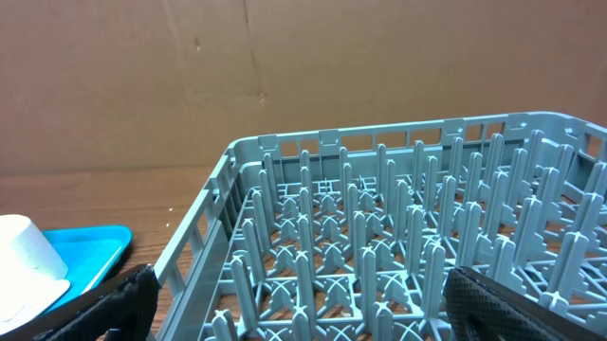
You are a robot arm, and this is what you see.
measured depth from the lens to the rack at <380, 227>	36.4cm
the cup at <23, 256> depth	32.8cm
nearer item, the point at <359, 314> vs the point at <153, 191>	the point at <359, 314>
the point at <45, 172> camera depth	71.7cm
